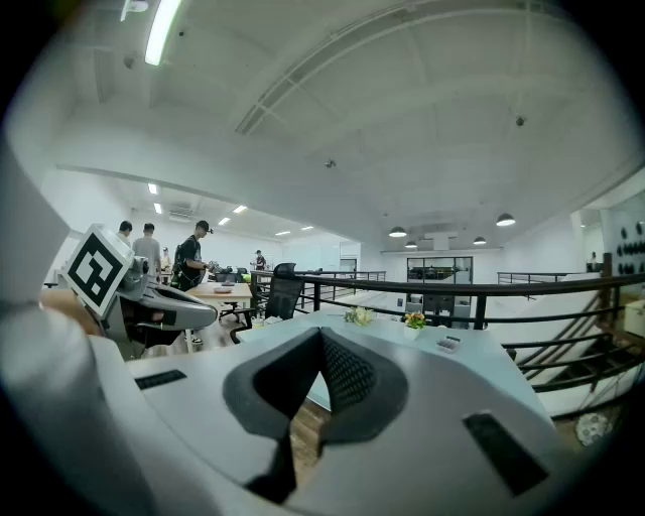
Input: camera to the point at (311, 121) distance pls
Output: I'd estimate 2.09m.
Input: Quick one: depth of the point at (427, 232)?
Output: 5.42m, roughly.
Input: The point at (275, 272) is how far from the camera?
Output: It's 1.69m away.
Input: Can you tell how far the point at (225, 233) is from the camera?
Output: That's 5.28m.
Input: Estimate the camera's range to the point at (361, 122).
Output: The point at (361, 122) sits about 2.05m away.
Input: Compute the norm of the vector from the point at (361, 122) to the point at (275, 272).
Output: approx 2.74m
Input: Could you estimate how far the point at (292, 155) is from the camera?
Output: Depth: 2.83m.
